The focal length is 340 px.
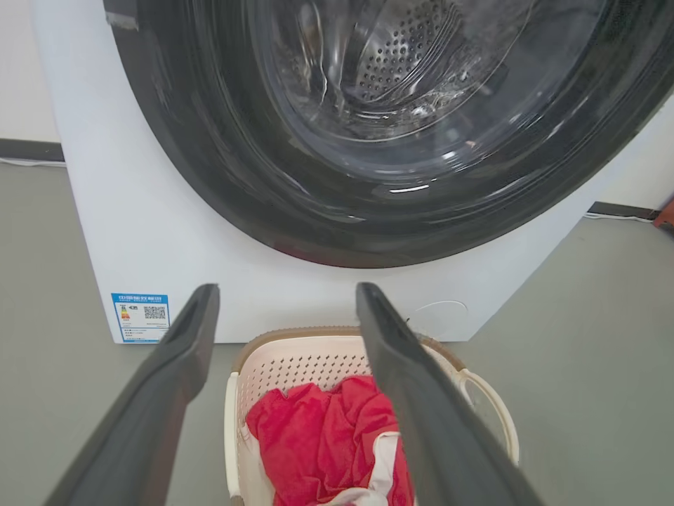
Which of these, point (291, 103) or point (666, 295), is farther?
point (666, 295)

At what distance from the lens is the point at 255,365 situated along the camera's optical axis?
16.85 inches

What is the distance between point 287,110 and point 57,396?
48.2 cm

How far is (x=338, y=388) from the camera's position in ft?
1.70

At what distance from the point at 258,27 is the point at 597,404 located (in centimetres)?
88.4

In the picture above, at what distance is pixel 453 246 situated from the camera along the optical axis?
18.23 inches

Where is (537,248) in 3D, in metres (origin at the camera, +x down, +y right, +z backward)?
(-0.006, 0.283, -0.528)

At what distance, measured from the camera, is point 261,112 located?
1.140 ft

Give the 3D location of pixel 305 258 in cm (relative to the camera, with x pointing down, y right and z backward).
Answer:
(0.7, -4.0, -42.7)

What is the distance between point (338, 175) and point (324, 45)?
0.13m

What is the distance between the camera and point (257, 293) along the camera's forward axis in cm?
49.5

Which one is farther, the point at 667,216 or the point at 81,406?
the point at 667,216

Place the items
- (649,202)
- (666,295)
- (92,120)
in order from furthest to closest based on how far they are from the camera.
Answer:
(649,202)
(666,295)
(92,120)

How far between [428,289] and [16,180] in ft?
3.00

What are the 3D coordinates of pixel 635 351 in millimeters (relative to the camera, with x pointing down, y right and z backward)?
(238, 719, -890)

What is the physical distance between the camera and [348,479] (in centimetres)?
39.8

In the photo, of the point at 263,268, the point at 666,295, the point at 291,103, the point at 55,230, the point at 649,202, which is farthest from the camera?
the point at 649,202

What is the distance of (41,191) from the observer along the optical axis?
70.2 centimetres

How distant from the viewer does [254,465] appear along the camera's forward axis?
1.390 ft

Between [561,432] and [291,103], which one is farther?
[561,432]

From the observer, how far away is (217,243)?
0.43m

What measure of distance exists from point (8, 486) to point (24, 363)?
169 millimetres

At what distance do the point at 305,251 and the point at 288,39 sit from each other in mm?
221
